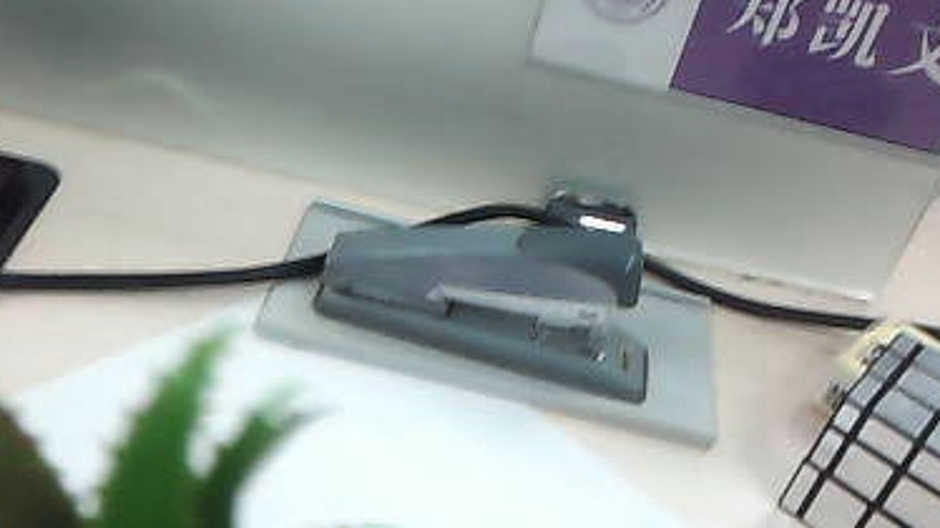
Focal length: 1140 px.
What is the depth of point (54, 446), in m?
0.374
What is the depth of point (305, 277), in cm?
46.1
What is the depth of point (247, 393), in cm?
41.0
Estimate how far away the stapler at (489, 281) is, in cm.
43.3
